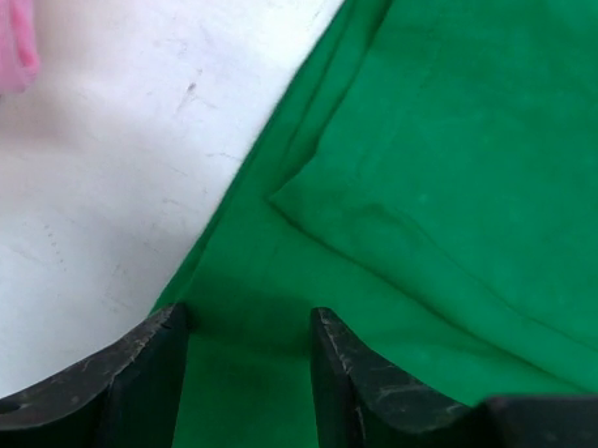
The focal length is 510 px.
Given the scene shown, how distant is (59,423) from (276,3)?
149 mm

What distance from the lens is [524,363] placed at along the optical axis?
0.556 feet

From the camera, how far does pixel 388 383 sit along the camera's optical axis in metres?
0.088

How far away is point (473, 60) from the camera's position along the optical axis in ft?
0.576

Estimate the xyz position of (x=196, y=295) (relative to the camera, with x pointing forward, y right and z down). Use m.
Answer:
(0.159, -0.032, 0.023)

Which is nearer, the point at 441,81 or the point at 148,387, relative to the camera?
the point at 148,387

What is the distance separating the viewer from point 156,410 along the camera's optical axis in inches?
4.40

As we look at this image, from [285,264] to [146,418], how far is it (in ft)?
0.237

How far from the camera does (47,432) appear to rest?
0.189 ft

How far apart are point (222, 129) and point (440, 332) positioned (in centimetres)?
9.6

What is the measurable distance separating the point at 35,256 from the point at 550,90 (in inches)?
6.94

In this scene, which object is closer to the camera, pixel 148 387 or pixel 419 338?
pixel 148 387

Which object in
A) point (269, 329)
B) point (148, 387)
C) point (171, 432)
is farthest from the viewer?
point (269, 329)

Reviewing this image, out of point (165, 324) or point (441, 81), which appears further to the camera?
point (441, 81)

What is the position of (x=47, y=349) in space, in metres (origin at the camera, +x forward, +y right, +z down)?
(0.156, -0.080, 0.040)

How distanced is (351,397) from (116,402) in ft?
0.132

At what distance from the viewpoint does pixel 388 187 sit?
16.9 centimetres

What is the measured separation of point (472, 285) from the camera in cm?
16.9

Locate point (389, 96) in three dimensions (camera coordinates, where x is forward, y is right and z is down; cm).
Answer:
(17.2, 2.9, -4.1)

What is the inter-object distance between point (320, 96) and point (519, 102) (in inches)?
2.58

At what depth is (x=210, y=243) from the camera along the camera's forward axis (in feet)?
0.530

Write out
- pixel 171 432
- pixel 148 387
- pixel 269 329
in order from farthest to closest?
1. pixel 269 329
2. pixel 171 432
3. pixel 148 387

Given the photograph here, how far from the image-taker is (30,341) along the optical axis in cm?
15.5
